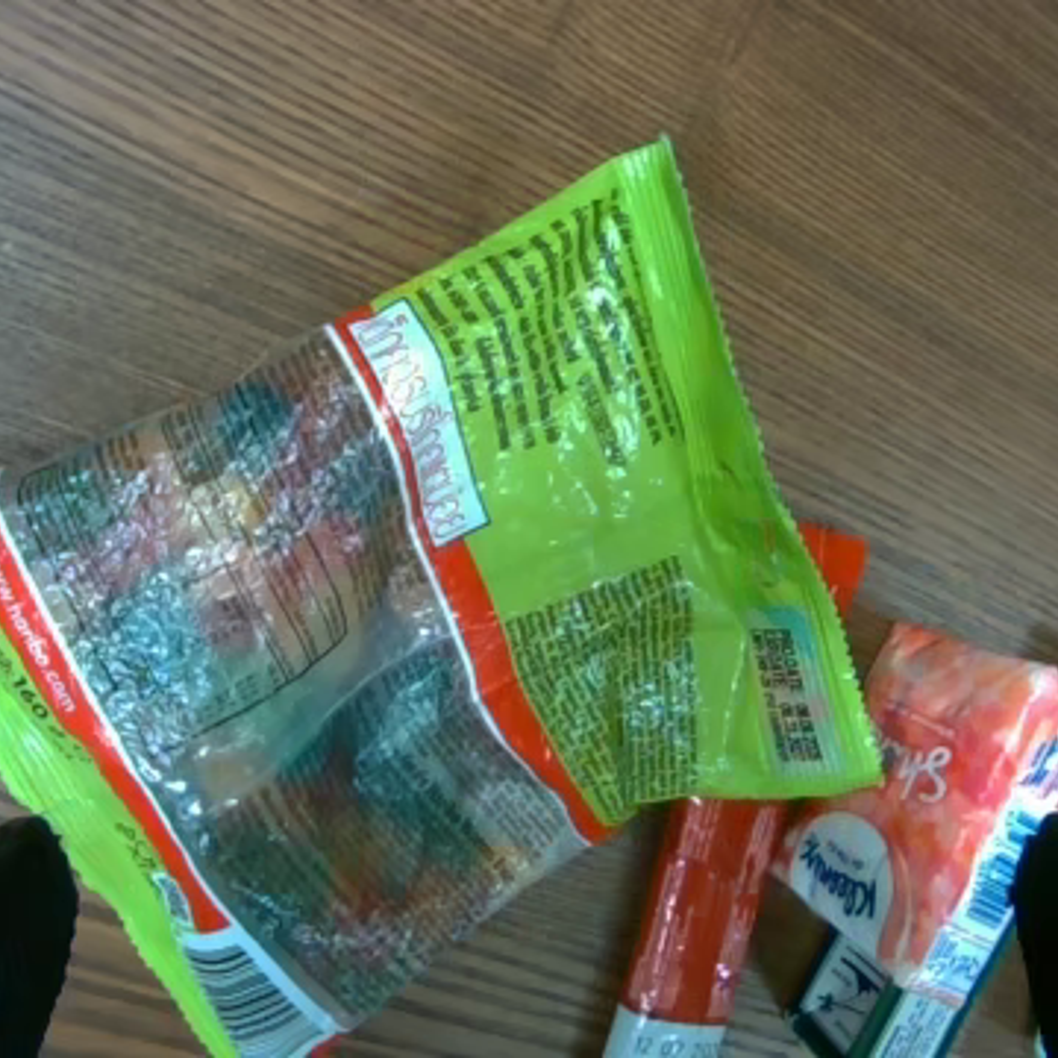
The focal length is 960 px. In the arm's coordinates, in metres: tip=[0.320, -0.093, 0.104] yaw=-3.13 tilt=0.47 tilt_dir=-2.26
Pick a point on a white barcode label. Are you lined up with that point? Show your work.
White barcode label: pixel (268, 1003)
Where the gripper would land: (391, 656)
Gap right in the picture ≈ -0.025 m
Gap up in the picture ≈ -0.069 m
Picture right, in the arm's axes = (cos(yaw), sin(yaw)) = (cos(-3.13), sin(-3.13)) = (-1.000, -0.012)
Picture up, in the arm's axes = (-sin(yaw), cos(yaw)) = (0.012, -1.000)
Move = gap right × picture right + gap up × picture up = -0.025 × (-1.000, -0.012) + (-0.069) × (0.012, -1.000) = (0.024, 0.069) m
New position = tip + move = (0.320, -0.093) + (0.024, 0.069) = (0.344, -0.024) m
Length of the move = √(0.024² + 0.069²) = 0.073 m
Lined up (within 0.02 m)? 0.073 ≥ 0.02, so no
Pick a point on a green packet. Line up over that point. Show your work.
Green packet: pixel (401, 615)
Where the gripper would land: (391, 656)
Gap right in the picture ≈ 0.002 m
Gap up in the picture ≈ 0.008 m
Picture right, in the arm's axes = (cos(yaw), sin(yaw)) = (cos(-3.13), sin(-3.13)) = (-1.000, -0.012)
Picture up, in the arm's axes = (-sin(yaw), cos(yaw)) = (0.012, -1.000)
Move = gap right × picture right + gap up × picture up = 0.002 × (-1.000, -0.012) + 0.008 × (0.012, -1.000) = (-0.002, -0.008) m
New position = tip + move = (0.320, -0.093) + (-0.002, -0.008) = (0.318, -0.101) m
Length of the move = √((-0.002)² + (-0.008)²) = 0.008 m
Lined up before the move (within 0.02 m)? 0.008 < 0.02, so yes
